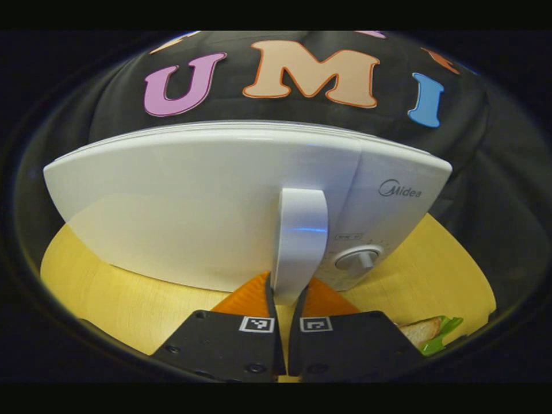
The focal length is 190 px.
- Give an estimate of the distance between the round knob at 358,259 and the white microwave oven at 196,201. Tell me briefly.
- Looks like 12.6 cm.
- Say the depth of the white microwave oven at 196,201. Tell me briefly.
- 9.7 cm or so.
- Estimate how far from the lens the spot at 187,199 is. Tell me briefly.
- 9.6 cm.
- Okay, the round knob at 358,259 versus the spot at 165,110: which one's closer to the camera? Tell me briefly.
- The round knob at 358,259, I think.
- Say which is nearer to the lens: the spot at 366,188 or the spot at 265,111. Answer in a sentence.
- The spot at 366,188 is nearer the lens.
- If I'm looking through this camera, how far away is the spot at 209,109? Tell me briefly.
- Estimated at 42.1 cm.
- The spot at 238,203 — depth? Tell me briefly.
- Depth: 9.7 cm.
